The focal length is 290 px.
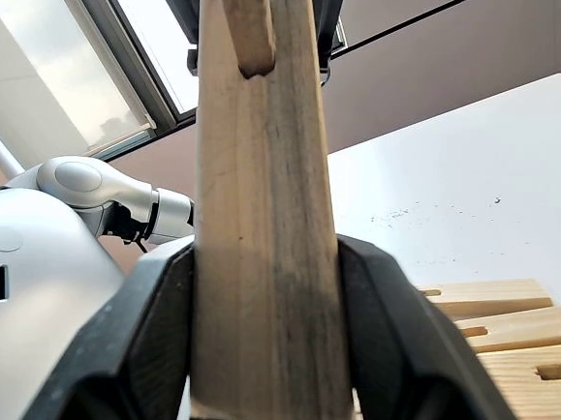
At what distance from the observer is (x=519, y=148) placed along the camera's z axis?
54.8cm

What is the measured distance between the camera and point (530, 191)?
44.6cm

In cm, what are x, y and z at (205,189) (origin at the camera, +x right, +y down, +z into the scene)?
(-2.4, -0.7, 9.5)

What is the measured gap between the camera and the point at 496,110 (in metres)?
0.718

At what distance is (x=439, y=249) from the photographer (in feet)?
1.383

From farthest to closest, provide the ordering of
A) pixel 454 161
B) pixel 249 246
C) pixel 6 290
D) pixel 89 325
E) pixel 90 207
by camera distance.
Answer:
1. pixel 454 161
2. pixel 90 207
3. pixel 6 290
4. pixel 249 246
5. pixel 89 325

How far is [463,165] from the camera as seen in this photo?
1.896ft

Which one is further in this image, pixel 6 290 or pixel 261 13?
pixel 6 290

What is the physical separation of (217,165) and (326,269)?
0.159 ft

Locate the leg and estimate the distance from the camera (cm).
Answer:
(264, 266), 8.1 cm

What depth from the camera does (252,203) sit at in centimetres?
8.9

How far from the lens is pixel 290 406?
0.229ft

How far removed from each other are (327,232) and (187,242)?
44 mm

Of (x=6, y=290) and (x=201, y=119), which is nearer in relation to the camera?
(x=201, y=119)

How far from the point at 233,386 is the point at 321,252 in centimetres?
4.2

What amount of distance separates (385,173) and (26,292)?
649 mm

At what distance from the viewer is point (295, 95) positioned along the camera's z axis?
0.330ft

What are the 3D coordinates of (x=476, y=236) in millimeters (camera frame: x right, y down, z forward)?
(273, 38, 414)
